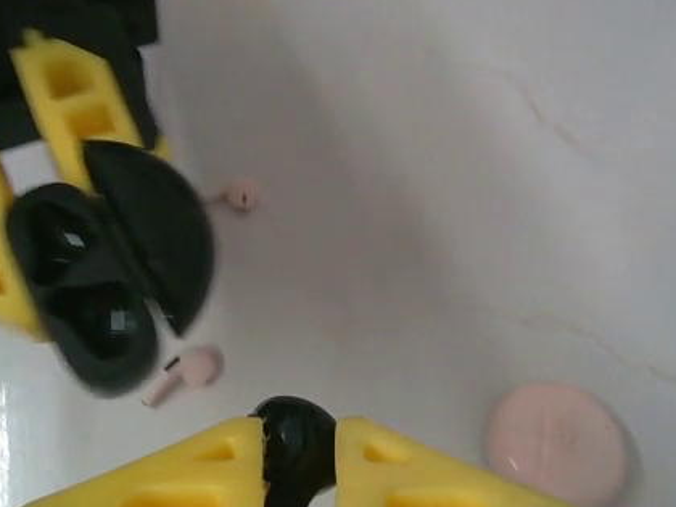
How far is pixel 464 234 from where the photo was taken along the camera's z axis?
0.311m

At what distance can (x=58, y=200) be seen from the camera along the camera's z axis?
0.437 ft

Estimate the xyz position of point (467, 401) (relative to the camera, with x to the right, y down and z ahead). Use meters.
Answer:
(0.053, 0.060, 0.266)

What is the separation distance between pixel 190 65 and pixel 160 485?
13.51 inches

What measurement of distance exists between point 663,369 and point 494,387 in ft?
0.235

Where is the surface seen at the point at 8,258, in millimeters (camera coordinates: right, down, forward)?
(-69, 1, 128)

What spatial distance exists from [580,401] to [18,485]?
22.0 cm

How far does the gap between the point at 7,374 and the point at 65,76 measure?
0.174 m

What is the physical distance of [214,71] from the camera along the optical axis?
373mm

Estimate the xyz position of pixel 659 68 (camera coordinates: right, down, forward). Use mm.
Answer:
(187, -109, 377)

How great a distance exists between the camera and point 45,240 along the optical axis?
130mm

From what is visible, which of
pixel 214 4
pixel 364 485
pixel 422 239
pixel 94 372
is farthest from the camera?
pixel 214 4

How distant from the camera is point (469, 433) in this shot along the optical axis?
25.9 cm

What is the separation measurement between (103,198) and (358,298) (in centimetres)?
17.0

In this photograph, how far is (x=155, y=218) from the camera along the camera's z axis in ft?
0.393

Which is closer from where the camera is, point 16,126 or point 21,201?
point 21,201

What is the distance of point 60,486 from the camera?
0.244m

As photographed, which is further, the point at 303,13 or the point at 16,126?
the point at 303,13

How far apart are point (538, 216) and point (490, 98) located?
3.27 inches

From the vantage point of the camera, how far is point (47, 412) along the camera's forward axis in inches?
10.21

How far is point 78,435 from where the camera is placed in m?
0.255

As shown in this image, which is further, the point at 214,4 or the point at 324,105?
the point at 214,4

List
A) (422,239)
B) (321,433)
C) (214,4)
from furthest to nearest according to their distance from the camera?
1. (214,4)
2. (422,239)
3. (321,433)
